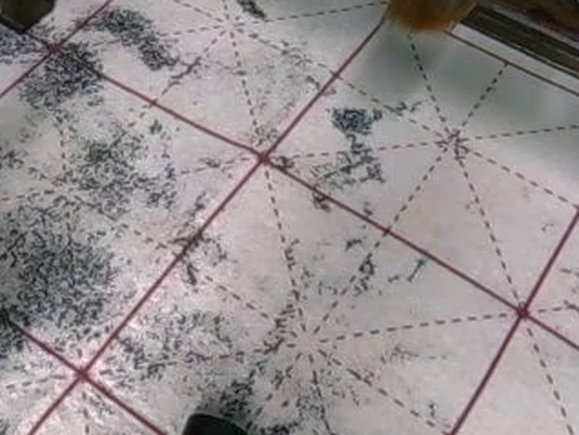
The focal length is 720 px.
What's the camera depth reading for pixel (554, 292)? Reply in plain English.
The distance between the lens and pixel (554, 292) is 24.4 centimeters.
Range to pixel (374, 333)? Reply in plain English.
From where the picture was taken, pixel (374, 333) is about 22.7 centimeters away.
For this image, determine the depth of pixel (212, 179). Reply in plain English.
In this image, the depth of pixel (212, 179) is roughly 25.2 centimeters.
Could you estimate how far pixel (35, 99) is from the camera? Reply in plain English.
Pixel (35, 99) appears at a camera distance of 26.3 centimeters.
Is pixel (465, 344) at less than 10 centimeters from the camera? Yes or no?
No.
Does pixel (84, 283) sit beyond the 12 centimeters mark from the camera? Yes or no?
Yes.
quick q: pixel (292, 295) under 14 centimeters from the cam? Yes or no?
No.
